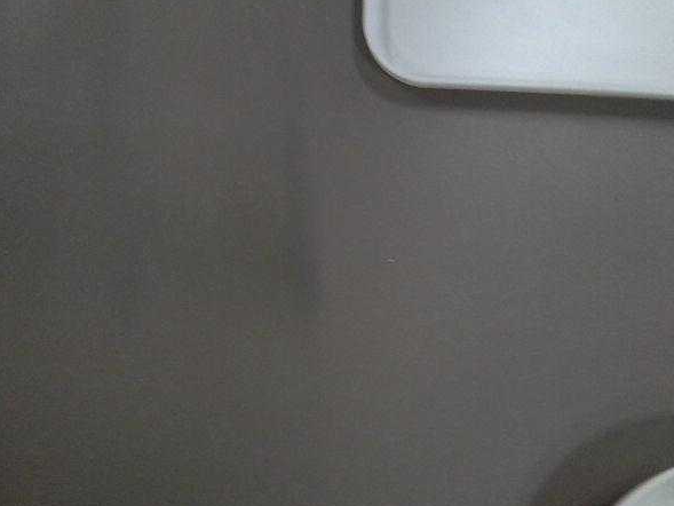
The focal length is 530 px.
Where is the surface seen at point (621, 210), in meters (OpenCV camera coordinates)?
(0.160, -0.024, 0.296)

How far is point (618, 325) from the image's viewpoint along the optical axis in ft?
0.94

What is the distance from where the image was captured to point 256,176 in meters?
0.30

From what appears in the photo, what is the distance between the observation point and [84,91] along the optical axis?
30.3 cm

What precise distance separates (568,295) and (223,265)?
0.19 metres

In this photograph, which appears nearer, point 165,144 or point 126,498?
point 126,498

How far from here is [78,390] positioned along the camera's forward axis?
278 mm

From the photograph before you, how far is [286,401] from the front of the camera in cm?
27.9

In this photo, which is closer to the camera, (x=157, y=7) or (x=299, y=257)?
(x=299, y=257)

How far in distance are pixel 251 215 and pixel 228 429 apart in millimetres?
113

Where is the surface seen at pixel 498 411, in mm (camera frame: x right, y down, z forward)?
(85, 83, 279)

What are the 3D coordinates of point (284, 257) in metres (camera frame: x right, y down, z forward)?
(-0.029, 0.002, 0.290)

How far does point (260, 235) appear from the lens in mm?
292

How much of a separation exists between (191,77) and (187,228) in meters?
0.09

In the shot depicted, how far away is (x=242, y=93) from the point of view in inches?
11.98

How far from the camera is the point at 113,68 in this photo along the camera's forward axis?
30.6 centimetres

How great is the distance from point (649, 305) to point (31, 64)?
0.37m

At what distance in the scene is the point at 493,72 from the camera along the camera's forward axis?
0.30 m

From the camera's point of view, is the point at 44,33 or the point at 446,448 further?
the point at 44,33

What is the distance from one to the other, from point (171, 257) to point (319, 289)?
8.2cm

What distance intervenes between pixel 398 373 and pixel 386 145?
12.6cm
